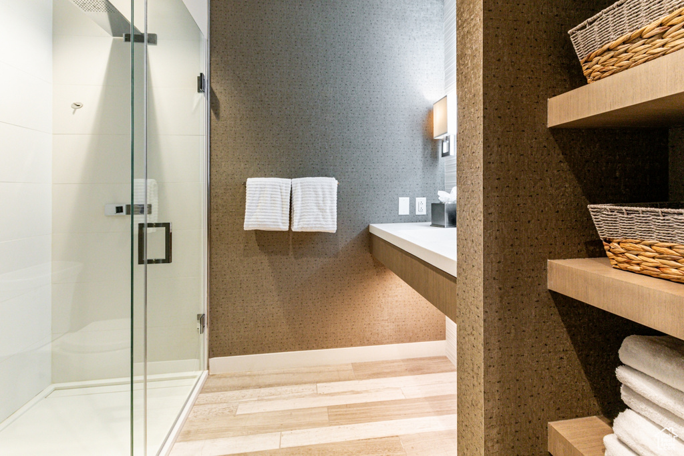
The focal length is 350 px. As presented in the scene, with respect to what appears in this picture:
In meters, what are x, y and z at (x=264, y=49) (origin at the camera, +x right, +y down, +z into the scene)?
(-0.44, -1.01, 2.00)

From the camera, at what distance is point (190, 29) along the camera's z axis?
172cm

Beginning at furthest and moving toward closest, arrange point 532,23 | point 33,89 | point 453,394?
point 453,394 → point 33,89 → point 532,23

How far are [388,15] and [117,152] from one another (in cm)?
176

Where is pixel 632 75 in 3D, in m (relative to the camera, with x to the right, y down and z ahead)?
(0.40, -0.21, 0.49)

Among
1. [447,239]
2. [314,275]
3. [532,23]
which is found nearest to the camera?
[532,23]

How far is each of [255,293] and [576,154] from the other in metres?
1.76

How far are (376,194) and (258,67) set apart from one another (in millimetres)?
992

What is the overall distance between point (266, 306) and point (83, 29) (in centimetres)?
152

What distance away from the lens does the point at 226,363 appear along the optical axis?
6.66 ft

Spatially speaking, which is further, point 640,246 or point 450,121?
point 450,121

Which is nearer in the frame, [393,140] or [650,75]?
[650,75]

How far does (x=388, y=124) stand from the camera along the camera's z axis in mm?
2119

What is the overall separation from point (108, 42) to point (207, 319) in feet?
4.74

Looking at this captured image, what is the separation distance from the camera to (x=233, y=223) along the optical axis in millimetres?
2018

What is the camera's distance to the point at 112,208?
1079 millimetres

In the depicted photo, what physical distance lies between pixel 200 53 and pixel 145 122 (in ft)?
2.62

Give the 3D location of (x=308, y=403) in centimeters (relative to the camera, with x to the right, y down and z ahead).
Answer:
(-16, 85, 171)

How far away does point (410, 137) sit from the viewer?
2.15 m

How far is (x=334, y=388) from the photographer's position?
6.02 ft

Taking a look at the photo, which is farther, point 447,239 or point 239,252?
point 239,252

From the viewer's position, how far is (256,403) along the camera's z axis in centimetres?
172

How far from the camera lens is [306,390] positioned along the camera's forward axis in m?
1.83
